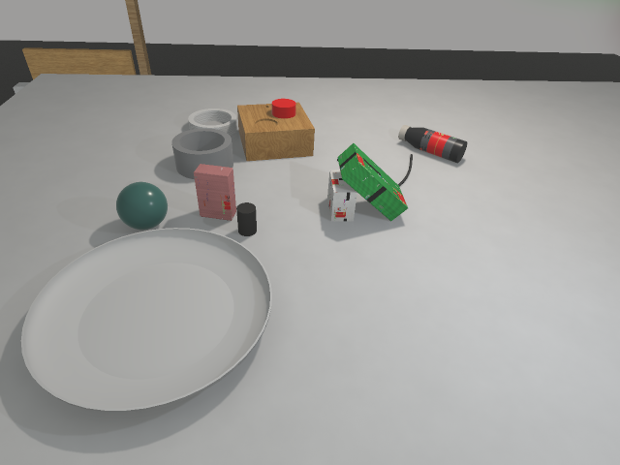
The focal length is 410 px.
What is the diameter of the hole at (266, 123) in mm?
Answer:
approximately 41 mm
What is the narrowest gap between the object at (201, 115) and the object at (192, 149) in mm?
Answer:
approximately 55 mm
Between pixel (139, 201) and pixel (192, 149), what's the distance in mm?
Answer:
approximately 231 mm
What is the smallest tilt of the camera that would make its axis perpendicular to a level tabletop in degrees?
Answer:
approximately 52°
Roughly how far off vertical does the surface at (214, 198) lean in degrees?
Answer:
approximately 0°
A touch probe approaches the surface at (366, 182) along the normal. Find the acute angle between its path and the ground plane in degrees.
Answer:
approximately 0°
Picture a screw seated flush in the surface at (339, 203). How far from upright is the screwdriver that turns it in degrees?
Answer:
approximately 90°
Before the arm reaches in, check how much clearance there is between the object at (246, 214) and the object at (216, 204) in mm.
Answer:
approximately 21 mm
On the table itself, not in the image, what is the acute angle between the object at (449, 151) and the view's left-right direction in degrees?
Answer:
approximately 38°
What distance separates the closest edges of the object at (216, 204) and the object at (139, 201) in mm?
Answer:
approximately 42 mm
